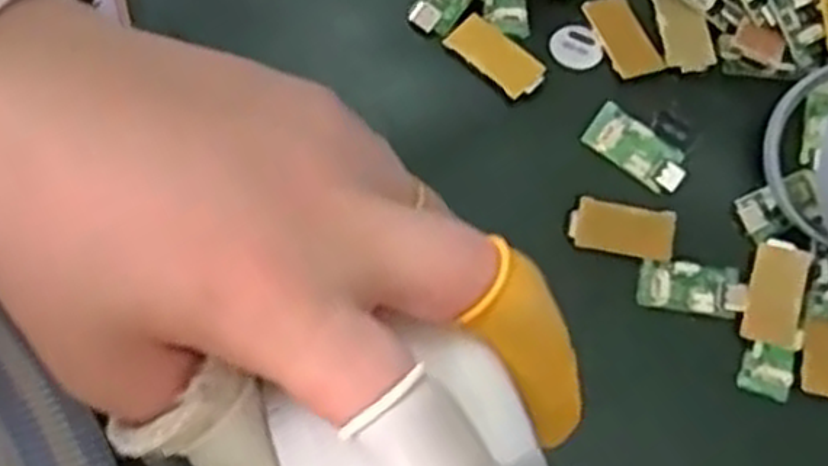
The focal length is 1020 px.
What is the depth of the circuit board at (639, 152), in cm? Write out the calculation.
Endpoints: (591, 120), (681, 183)
Actual span ~ 3.5 cm
Span in the image = sqrt((681 - 591)**2 + (183 - 120)**2) = 110 px
Depth = focal length * actual span / span in the image = 1020 * 3.5 / 110 = 32.5 cm
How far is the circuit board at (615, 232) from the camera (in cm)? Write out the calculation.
Endpoints: (569, 221), (674, 240)
Actual span ~ 3.3 cm
Span in the image = sqrt((674 - 569)**2 + (240 - 221)**2) = 107 px
Depth = focal length * actual span / span in the image = 1020 * 3.3 / 107 = 31.5 cm
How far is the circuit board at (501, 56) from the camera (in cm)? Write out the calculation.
Endpoints: (457, 26), (536, 89)
Actual span ~ 3.2 cm
Span in the image = sqrt((536 - 457)**2 + (89 - 26)**2) = 101 px
Depth = focal length * actual span / span in the image = 1020 * 3.2 / 101 = 32.3 cm
